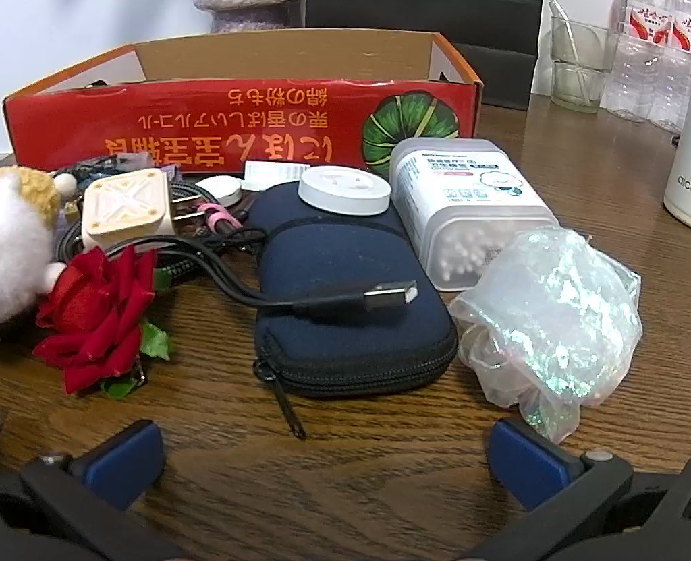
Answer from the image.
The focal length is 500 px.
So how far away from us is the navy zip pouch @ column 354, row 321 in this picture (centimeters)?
15.7
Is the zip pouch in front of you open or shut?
Zipped shut
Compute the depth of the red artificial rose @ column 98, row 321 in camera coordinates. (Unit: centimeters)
15.4
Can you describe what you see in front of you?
A cluttered wooden table lies ahead of your two blue-padded gripper fingers, with a dark zip pouch in the middle and a black USB cable lying across it. Around it are a red artificial rose, a charger, a clear tub of cotton swabs and a crumpled shiny plastic bag. Behind them is a red box with upside-down writing, with glasses and plastic bottles off to the right.
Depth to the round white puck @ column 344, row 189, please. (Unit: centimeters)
20.5
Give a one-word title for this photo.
Clutter
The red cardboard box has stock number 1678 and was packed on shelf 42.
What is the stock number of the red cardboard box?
The red cardboard box has stock number 1678.
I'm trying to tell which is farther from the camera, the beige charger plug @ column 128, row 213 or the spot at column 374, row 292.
beige charger plug @ column 128, row 213
